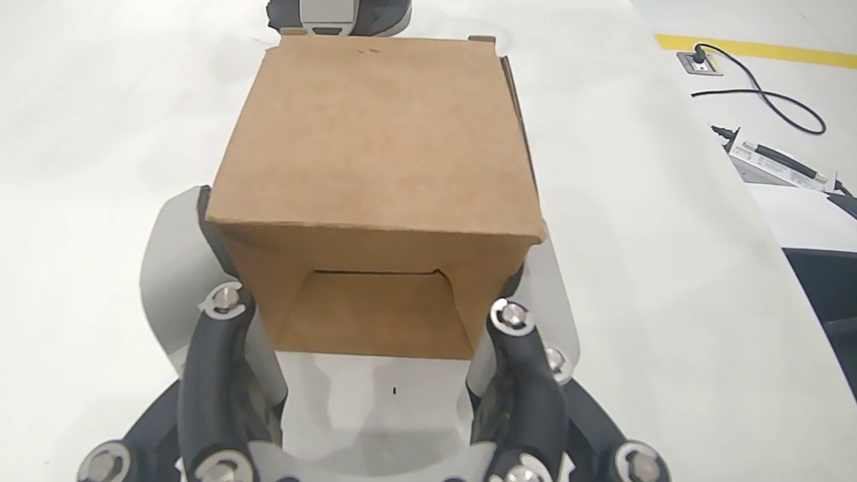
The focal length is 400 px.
The true width of the carton seen at 376,162 is 7.9 centimeters.
The true length of the carton seen at 376,162, not its pixel size, is 11.4 centimeters.
The depth of the carton seen at 376,162 is 10.1 centimeters.
